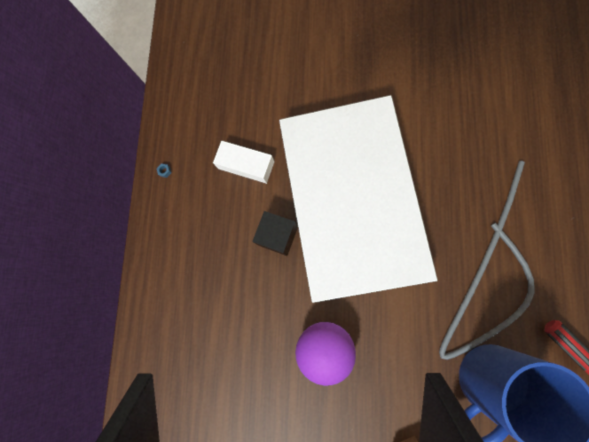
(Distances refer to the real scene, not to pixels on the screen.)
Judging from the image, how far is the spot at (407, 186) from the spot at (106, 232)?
About 69.7 centimeters.
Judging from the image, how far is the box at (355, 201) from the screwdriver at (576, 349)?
About 28.2 centimeters.
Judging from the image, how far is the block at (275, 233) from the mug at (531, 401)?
About 32.8 centimeters.
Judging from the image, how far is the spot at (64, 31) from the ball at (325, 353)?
About 75.0 centimeters.
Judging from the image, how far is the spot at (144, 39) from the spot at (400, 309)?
About 140.7 centimeters.
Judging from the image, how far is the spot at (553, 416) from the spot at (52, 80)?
About 87.5 centimeters.
